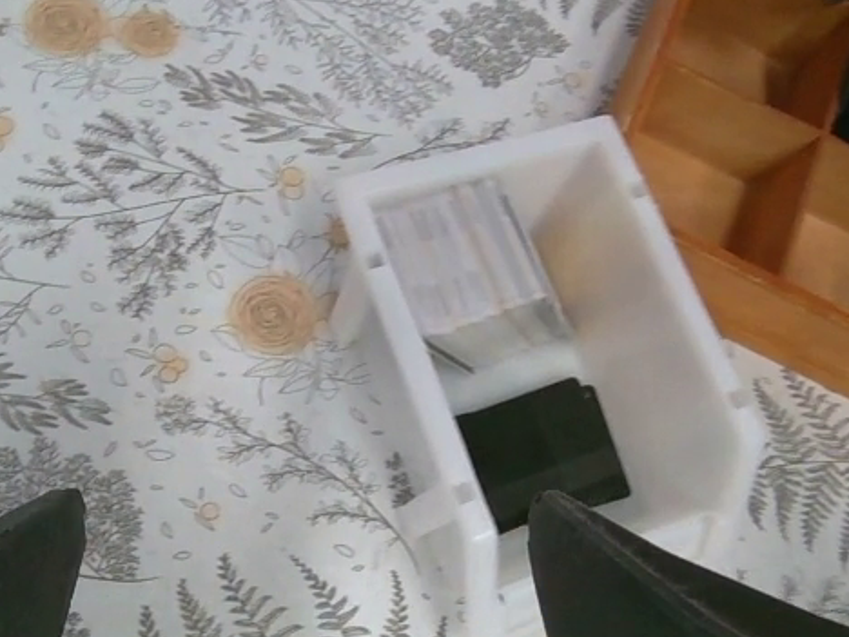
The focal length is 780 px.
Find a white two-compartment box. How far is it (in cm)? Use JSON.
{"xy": [644, 352], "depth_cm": 31.5}
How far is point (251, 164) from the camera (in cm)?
37.3
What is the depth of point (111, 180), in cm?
36.2
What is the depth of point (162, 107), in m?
0.38
